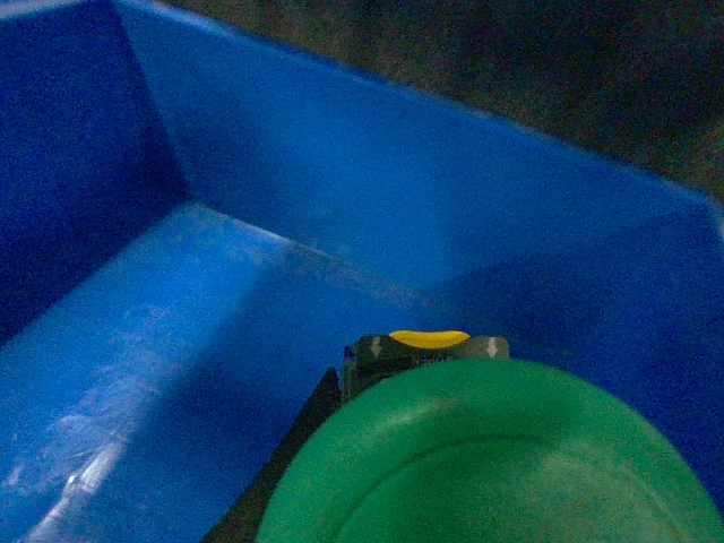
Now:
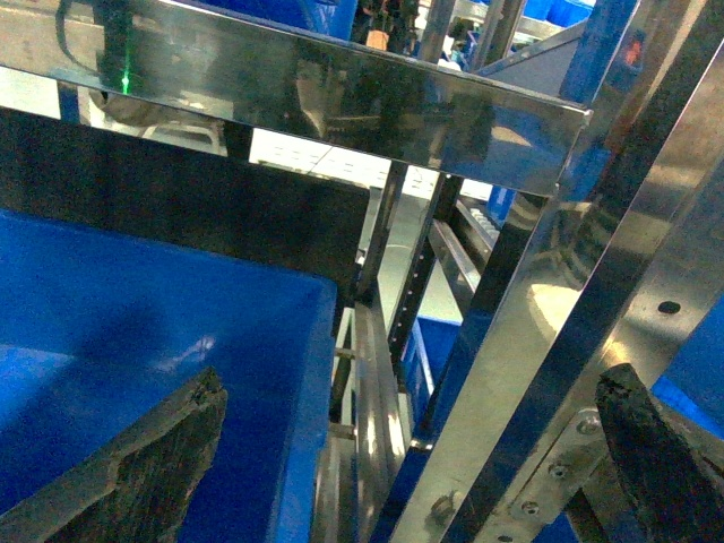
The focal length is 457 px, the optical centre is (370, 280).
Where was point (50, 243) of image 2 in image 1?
[289, 84]
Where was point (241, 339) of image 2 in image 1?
[527, 261]
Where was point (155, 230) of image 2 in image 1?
[436, 74]
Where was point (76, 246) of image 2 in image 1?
[323, 90]
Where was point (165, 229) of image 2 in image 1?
[452, 73]
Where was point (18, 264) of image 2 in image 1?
[247, 111]
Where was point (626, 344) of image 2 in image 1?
out of view
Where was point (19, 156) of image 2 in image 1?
out of view
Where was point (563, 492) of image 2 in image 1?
out of view
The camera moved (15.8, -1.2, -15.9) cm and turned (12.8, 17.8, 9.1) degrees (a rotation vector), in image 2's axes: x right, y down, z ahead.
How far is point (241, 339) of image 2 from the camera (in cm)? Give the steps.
Same point in image 1: (527, 261)
Lens distortion: small
Without the rotation = (527, 261) rotated by (-12.8, -17.8, -9.1) degrees = (383, 350)
Disparity in x = 383 − 241 = 142 px
Pixels from centre = 383 − 370 = 13 px
Depth = (focal length × move right − pixels from centre × move ahead) ÷ disparity = (457 × 15.8 − 13 × (-15.9)) ÷ 142 = (7220.6 − (-206.7)) ÷ 142 = 7427.3 ÷ 142 = 52.3 cm
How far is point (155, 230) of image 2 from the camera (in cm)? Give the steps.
Same point in image 1: (436, 74)
Lens distortion: small
Without the rotation = (436, 74) rotated by (-12.8, -17.8, -9.1) degrees = (269, 190)
Disparity in x = 269 − 155 = 114 px
Pixels from centre = 269 − 370 = -101 px
Depth = (focal length × move right − pixels from centre × move ahead) ÷ disparity = (457 × 15.8 − (-101) × (-15.9)) ÷ 114 = (7220.6 − 1605.9) ÷ 114 = 5614.7 ÷ 114 = 49.3 cm
